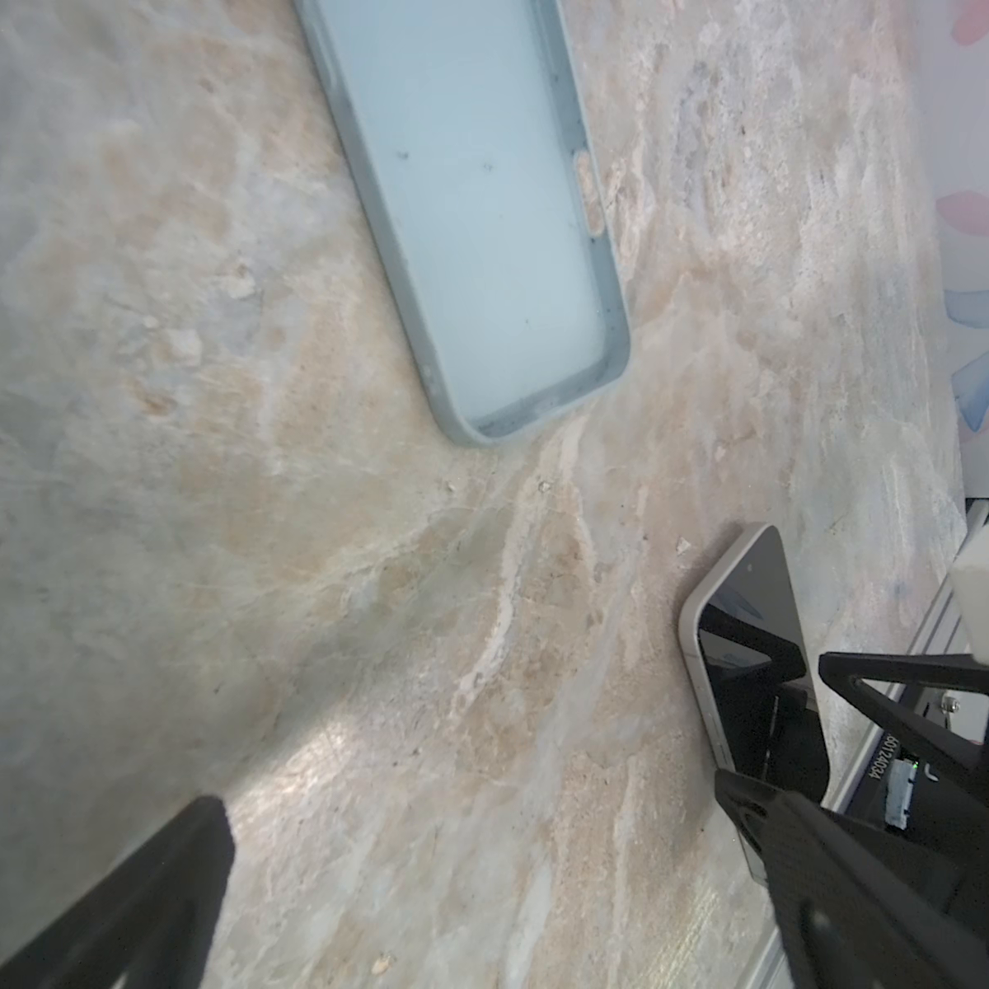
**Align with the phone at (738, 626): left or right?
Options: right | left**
right

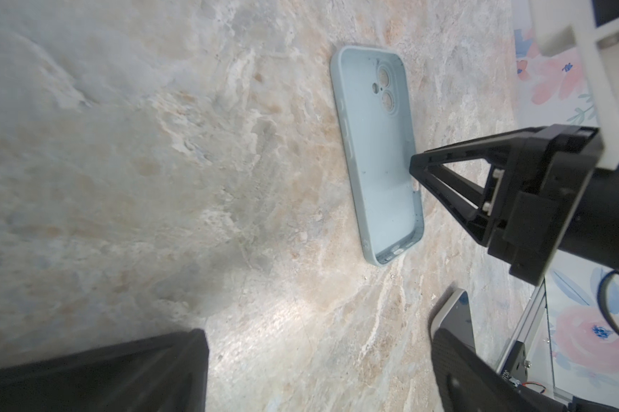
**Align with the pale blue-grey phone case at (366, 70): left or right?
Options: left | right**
right

